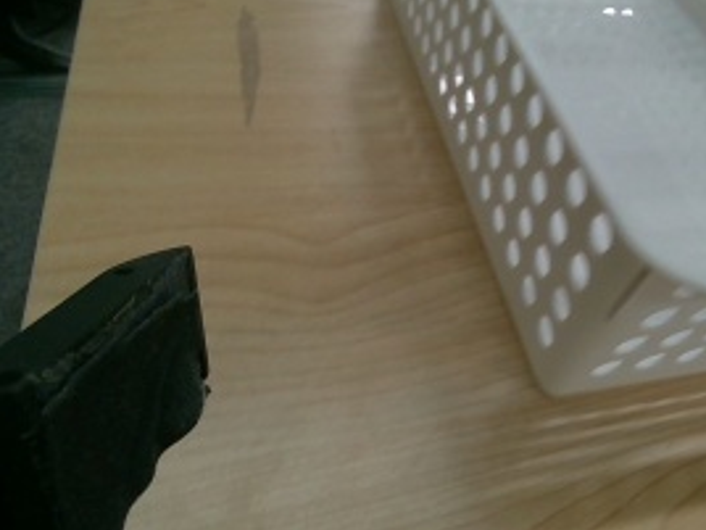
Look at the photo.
Work out which of the spot at (454,22) and the spot at (320,523) is closer to the camera.
The spot at (320,523).
closer one? the spot at (175,259) / the spot at (451,465)
The nearer one is the spot at (175,259).
What's the z-distance of the spot at (493,183) from the camera?
Its depth is about 19.2cm.
Please identify which of the spot at (354,446) and the spot at (264,3) is nearest the camera.
Looks like the spot at (354,446).
